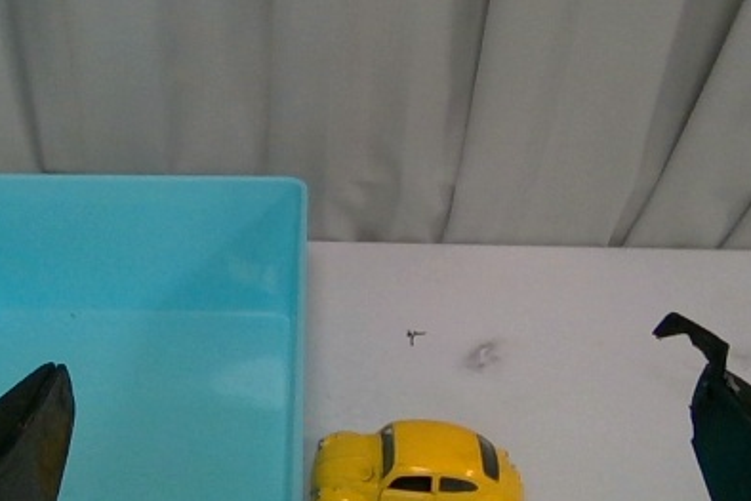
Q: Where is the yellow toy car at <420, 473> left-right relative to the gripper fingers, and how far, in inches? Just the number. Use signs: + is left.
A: -2
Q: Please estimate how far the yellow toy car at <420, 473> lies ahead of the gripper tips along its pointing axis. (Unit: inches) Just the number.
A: 7
